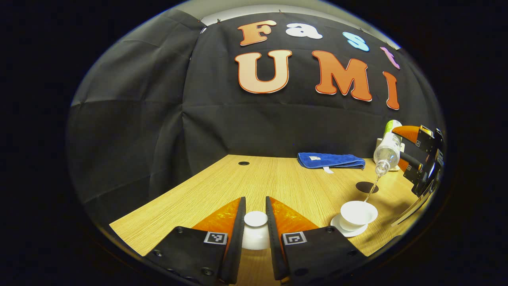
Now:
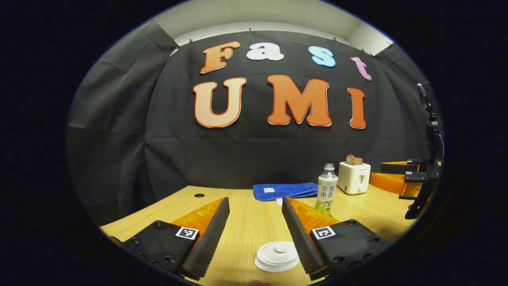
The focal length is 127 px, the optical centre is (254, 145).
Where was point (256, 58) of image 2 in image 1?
[296, 35]
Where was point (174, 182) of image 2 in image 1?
[213, 152]
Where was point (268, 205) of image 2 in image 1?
[317, 173]
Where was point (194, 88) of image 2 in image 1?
[236, 58]
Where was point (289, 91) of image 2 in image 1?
[334, 66]
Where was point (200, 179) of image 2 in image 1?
[242, 146]
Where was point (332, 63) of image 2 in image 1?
[366, 48]
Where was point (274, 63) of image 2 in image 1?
[314, 41]
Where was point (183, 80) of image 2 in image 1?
[222, 52]
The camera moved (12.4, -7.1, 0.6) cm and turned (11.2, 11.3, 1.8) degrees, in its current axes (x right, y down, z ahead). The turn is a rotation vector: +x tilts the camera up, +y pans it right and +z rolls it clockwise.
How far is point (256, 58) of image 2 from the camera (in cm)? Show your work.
In image 1: (296, 35)
Lens distortion: too large to triangulate
Estimated depth: about 63.6 cm
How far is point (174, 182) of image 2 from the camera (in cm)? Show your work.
In image 1: (213, 152)
Lens distortion: too large to triangulate
Estimated depth: about 66.8 cm
